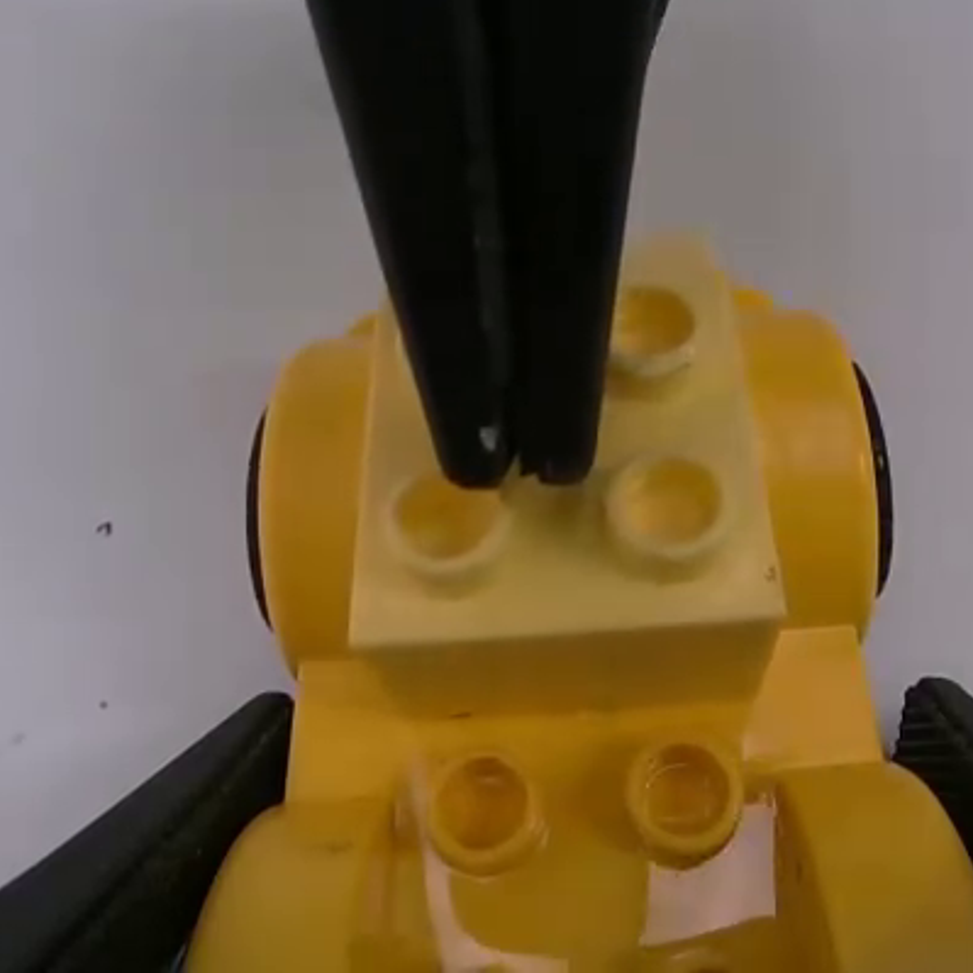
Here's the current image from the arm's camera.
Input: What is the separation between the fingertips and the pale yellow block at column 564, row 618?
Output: 27 millimetres.
